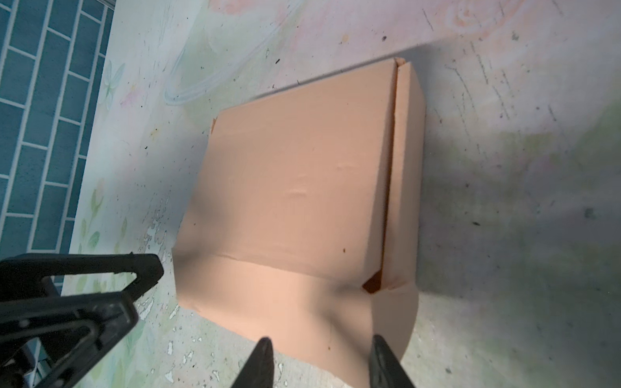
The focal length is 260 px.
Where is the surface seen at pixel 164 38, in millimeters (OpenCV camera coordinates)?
(-217, -217, 407)

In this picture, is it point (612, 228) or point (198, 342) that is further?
point (198, 342)

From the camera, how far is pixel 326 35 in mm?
214

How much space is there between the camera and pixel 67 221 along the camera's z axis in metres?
0.57

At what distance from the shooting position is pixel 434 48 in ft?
0.53

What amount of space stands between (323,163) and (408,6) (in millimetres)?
125

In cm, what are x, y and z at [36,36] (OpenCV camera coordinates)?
(-53.3, -28.7, 54.0)

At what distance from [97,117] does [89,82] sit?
11.6 cm

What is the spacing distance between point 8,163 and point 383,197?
0.71 metres

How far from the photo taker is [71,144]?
0.58 meters

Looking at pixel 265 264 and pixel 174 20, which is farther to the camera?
pixel 174 20

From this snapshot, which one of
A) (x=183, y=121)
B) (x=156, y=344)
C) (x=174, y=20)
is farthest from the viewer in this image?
(x=174, y=20)

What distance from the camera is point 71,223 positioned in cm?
57.9

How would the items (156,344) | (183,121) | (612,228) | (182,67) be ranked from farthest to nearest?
(182,67) > (183,121) > (156,344) > (612,228)

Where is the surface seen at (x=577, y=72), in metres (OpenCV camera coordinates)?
(0.122, -0.052, 0.119)

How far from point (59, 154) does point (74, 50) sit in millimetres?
211

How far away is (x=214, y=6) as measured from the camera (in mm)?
331

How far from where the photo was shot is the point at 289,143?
15.2 centimetres

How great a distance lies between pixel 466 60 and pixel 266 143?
0.400ft

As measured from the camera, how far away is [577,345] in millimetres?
105

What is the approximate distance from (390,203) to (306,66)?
0.506 feet

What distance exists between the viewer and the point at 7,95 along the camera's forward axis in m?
0.51

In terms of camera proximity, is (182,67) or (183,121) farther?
(182,67)
